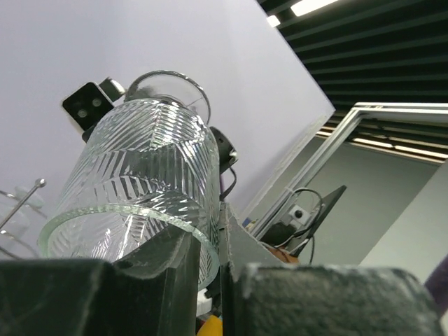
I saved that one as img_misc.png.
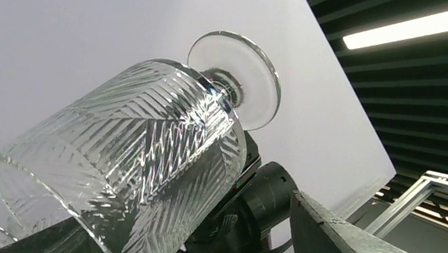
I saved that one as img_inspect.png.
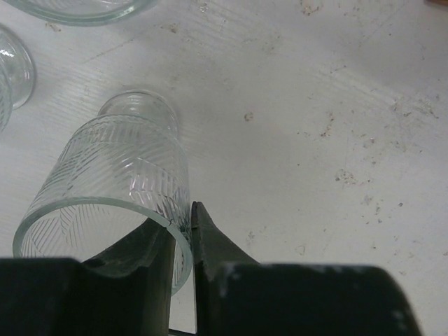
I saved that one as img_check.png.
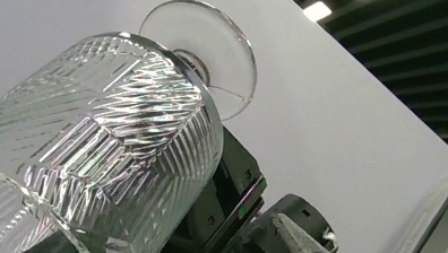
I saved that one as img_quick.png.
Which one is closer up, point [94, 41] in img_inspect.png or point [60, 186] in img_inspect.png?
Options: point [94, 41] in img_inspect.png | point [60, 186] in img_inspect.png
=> point [60, 186] in img_inspect.png
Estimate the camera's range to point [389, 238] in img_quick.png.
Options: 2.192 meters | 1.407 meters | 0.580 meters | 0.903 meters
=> 0.903 meters
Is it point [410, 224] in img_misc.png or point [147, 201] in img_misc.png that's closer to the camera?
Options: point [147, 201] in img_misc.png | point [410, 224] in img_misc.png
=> point [147, 201] in img_misc.png
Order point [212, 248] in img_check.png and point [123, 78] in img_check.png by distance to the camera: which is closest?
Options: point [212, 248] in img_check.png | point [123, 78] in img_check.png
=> point [212, 248] in img_check.png
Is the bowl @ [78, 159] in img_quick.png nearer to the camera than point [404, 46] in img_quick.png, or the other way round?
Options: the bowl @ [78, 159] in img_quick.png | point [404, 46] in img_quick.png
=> the bowl @ [78, 159] in img_quick.png
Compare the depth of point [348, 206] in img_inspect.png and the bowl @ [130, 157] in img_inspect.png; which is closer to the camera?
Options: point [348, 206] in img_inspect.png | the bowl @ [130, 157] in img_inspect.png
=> the bowl @ [130, 157] in img_inspect.png
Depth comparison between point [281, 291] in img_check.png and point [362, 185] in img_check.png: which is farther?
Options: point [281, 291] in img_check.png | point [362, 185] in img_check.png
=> point [362, 185] in img_check.png
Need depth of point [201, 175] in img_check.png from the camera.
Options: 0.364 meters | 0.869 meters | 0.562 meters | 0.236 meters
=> 0.236 meters
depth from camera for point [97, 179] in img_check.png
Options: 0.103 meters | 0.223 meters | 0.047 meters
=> 0.103 meters
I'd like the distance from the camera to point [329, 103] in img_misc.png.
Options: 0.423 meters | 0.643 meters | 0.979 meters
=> 0.979 meters
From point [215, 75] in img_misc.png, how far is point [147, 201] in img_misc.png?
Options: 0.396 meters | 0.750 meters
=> 0.750 meters
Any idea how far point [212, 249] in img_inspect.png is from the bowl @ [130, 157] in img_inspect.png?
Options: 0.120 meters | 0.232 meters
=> 0.232 meters
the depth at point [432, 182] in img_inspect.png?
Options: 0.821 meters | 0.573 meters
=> 0.821 meters
